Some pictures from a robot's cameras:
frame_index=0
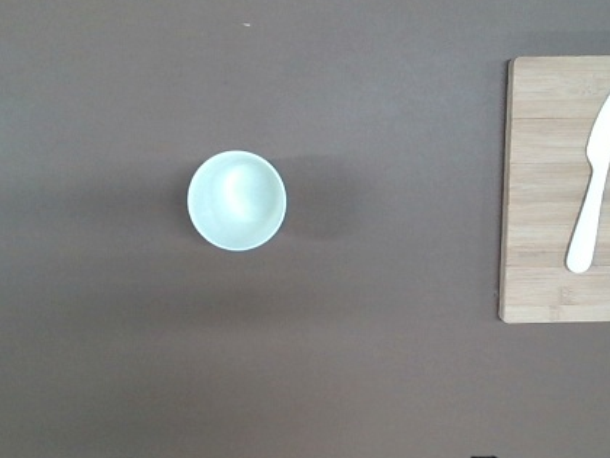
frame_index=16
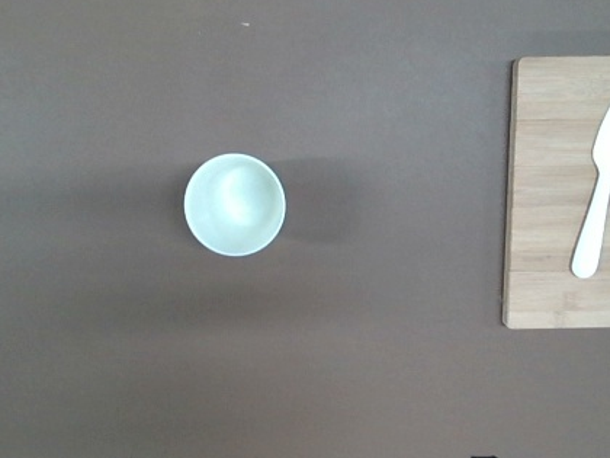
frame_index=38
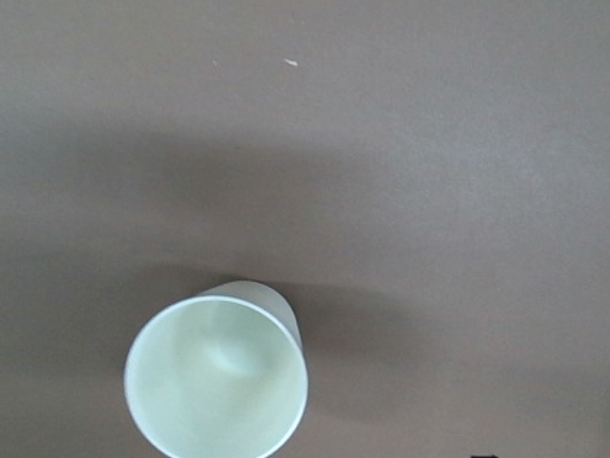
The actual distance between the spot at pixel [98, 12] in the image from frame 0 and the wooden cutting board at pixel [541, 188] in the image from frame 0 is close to 414 mm.
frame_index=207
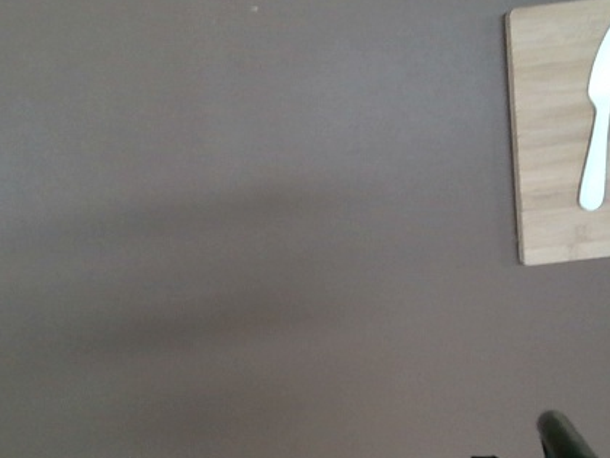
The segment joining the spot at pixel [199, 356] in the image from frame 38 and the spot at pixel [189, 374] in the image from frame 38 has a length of 18 mm.
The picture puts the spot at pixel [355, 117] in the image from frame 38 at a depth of 295 mm.
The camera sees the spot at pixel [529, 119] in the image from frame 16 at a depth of 470 mm.
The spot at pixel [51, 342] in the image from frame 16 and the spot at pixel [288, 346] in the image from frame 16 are 221 mm apart.
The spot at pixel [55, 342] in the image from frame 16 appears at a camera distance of 532 mm.
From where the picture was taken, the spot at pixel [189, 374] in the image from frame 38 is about 285 mm away.
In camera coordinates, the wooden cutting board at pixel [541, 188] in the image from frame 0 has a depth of 489 mm.
